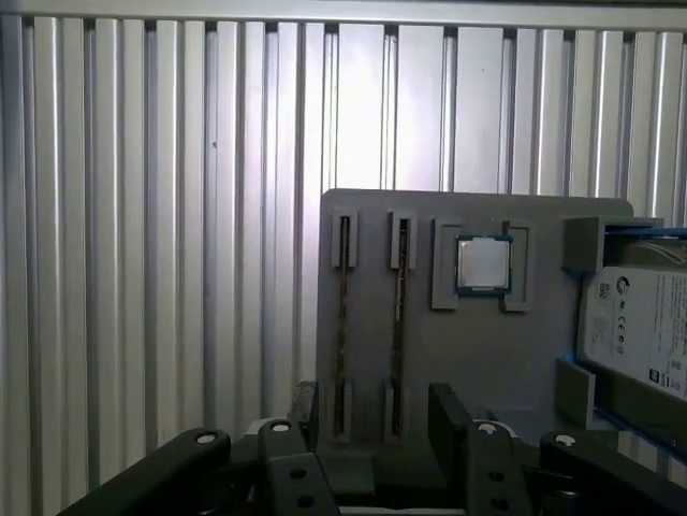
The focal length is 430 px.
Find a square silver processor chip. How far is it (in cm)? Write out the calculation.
Pixel: (483, 263)
Edges: (483, 291), (484, 236)
Apparent span = sqrt((484 - 483)^2 + (291 - 236)^2) = 55 px
True span ≈ 3.4 cm
Distance = focal length * true span / apparent span = 430 * 3.4 / 55 = 26.6 cm
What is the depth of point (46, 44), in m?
0.276
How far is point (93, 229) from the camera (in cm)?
28.5
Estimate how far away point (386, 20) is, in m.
0.276
